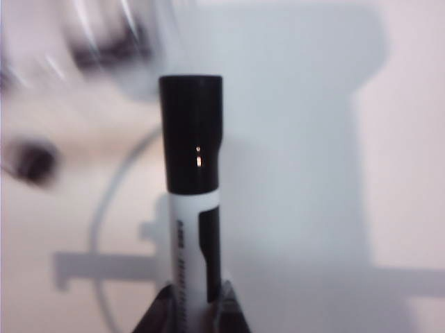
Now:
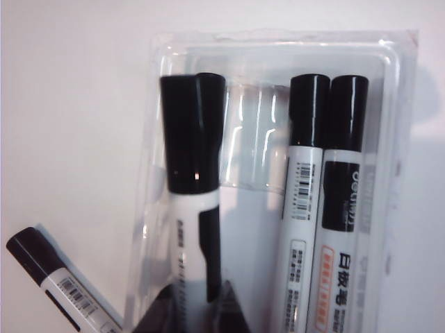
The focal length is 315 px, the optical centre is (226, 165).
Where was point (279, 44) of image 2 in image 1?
out of view
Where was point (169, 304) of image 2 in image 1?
on the gripper
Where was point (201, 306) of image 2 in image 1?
moved
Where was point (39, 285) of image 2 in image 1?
out of view
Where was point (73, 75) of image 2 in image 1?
out of view
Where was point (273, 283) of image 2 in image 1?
out of view
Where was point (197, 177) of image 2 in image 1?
moved
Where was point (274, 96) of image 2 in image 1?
out of view
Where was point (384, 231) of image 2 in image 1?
out of view
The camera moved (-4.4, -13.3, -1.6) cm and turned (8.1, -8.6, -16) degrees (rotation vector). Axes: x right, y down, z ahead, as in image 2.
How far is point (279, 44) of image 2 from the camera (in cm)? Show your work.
Match in image 1: out of view, so can't triangulate
Depth ≈ 15.0 cm
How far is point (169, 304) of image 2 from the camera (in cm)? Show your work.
Match in image 1: it moves with the camera, so can't triangulate
Depth ≈ 8.1 cm
